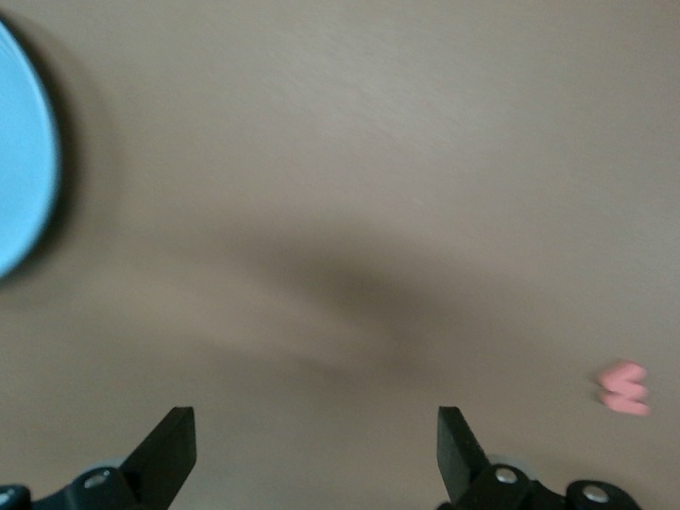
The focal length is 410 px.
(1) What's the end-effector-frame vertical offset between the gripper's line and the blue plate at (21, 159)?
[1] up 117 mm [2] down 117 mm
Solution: [1]
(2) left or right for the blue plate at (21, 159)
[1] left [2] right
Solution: [1]
